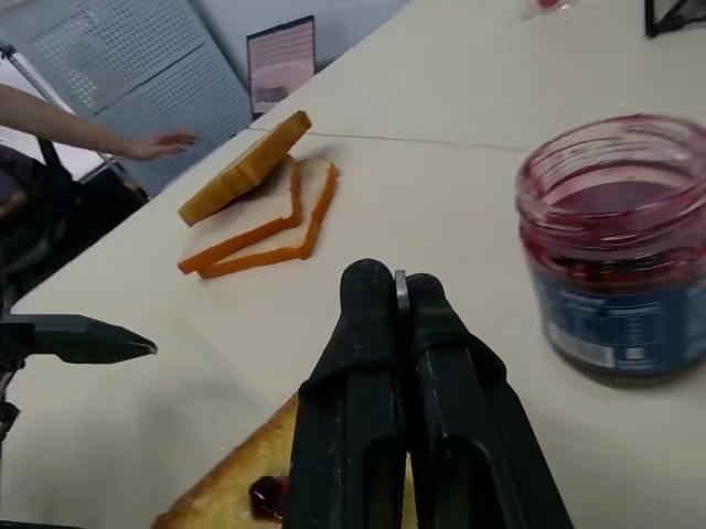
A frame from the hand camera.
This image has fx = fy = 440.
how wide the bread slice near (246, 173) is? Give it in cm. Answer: 2.5
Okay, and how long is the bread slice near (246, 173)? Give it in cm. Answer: 14.8
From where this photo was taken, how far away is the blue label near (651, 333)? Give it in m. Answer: 0.130
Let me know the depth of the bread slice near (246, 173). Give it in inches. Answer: 13.3
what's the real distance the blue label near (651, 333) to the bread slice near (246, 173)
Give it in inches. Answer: 11.2
